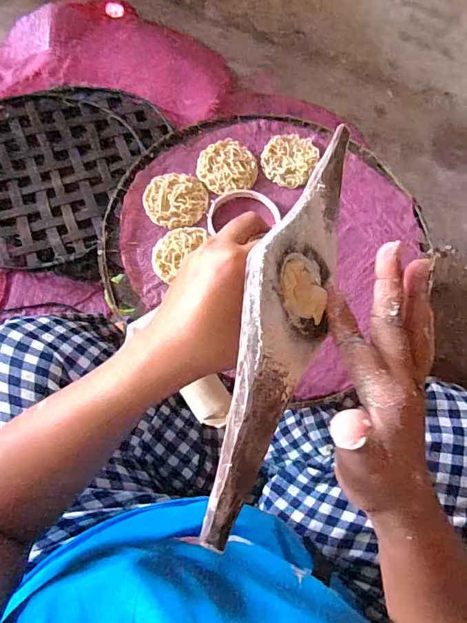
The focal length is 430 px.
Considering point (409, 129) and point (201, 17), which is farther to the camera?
point (201, 17)

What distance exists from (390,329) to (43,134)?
75.9 centimetres

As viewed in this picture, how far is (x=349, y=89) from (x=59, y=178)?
0.618 m

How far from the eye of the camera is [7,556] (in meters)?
0.254

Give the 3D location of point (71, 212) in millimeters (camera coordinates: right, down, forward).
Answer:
(-271, -166, 716)

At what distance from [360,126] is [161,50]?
0.453 m

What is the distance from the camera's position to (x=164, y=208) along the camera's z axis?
1.668 feet

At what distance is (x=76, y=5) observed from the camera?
894 mm

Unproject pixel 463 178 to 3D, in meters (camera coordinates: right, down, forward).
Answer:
(0.457, -0.263, 0.845)

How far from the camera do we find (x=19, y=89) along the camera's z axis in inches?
32.45

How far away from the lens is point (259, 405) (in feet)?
0.692

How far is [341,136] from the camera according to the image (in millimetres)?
322

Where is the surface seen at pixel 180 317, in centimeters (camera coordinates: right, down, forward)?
(-3.2, 0.4, 25.7)

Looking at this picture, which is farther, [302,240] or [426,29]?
[426,29]

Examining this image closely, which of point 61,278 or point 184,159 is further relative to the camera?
point 61,278

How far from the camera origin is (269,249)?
0.780 ft

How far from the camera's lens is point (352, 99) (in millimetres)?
899

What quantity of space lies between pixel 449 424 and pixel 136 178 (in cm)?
44.9

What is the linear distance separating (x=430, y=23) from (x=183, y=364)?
2.865ft

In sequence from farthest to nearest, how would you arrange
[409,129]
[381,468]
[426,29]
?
[409,129], [426,29], [381,468]

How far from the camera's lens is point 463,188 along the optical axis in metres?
0.850

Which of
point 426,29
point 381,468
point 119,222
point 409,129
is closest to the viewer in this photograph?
point 381,468

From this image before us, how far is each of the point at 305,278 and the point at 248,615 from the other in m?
0.214
